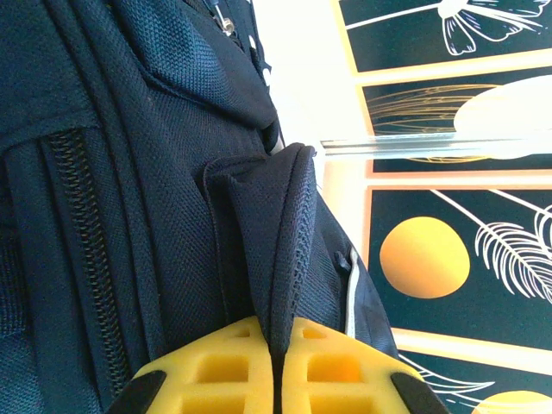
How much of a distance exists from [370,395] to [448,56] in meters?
0.584

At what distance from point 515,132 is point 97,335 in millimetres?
845

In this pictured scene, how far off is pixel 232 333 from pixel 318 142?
0.721m

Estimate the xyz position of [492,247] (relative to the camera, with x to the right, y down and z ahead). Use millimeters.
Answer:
(449, 80, 698)

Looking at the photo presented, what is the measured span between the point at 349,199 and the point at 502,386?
1.561 feet

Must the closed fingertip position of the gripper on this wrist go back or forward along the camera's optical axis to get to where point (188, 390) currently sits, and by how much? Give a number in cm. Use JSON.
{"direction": "back", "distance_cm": 3.5}

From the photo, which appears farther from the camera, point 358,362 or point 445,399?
point 445,399

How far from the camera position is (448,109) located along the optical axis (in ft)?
2.162

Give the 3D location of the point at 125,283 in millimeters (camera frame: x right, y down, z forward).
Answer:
(-37, 18, 84)

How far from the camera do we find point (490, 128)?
2.325ft

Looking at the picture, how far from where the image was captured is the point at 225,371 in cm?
7.2

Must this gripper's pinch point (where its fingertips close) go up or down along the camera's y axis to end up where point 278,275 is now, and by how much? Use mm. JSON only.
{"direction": "up", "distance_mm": 19}

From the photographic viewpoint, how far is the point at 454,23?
45.1cm

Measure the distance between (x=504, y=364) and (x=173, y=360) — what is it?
2.581ft

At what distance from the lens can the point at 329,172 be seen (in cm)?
86.3

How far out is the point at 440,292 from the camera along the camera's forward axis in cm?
71.4

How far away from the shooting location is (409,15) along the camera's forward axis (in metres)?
0.447

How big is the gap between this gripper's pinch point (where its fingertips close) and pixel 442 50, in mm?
548

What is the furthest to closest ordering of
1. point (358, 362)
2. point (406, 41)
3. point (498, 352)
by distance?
point (498, 352), point (406, 41), point (358, 362)

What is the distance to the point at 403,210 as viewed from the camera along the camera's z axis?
0.779 meters

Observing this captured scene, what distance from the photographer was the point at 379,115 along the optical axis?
701 mm

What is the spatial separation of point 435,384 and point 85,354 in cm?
76.7

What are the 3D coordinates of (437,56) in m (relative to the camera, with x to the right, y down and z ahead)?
(0.250, -0.233, 0.517)

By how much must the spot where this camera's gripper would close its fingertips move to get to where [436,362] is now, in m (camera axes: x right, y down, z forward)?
(0.329, 0.278, 0.593)

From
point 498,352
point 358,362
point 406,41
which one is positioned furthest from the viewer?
point 498,352

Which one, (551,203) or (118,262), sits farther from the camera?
(551,203)

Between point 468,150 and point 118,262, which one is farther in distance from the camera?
point 468,150
